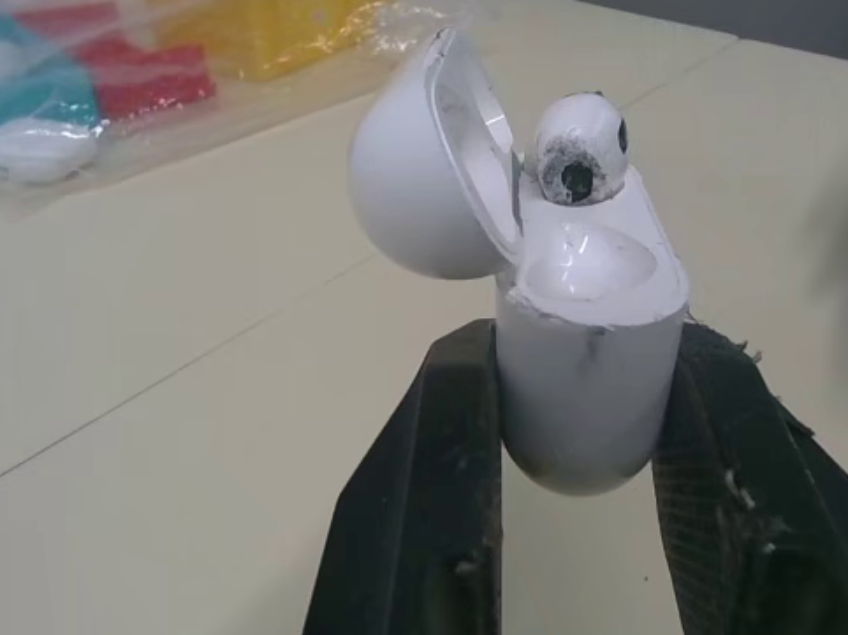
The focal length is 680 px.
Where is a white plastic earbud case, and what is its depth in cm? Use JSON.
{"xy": [592, 284], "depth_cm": 6.9}
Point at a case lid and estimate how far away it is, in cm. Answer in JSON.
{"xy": [431, 166], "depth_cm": 6.5}
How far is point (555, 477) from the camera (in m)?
0.078
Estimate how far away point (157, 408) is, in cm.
21.3
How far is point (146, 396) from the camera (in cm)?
21.7
